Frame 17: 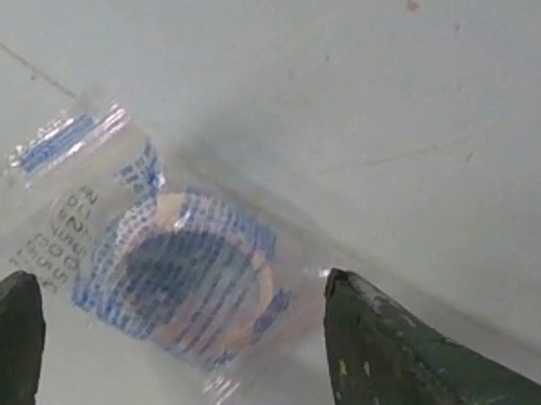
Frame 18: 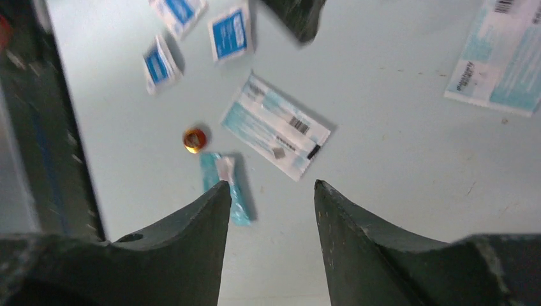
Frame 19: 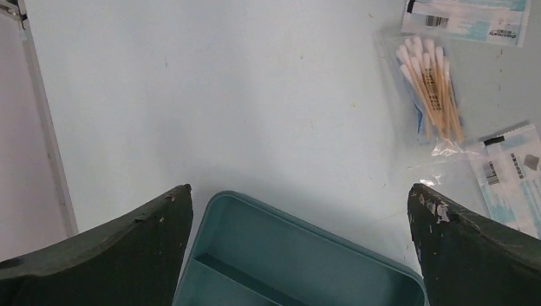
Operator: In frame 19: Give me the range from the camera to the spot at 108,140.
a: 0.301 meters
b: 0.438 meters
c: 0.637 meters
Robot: b
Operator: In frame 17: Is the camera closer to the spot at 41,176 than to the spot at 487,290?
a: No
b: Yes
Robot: b
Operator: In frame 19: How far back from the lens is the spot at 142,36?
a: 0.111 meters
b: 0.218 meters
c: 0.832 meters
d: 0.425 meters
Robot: d
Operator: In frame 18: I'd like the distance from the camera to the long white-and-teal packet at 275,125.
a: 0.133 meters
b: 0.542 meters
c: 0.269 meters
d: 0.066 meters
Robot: c
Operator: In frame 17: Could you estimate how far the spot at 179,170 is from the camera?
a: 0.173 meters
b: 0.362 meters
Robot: a
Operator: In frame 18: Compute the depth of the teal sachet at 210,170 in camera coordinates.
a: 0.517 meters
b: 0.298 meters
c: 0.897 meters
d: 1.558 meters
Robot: b
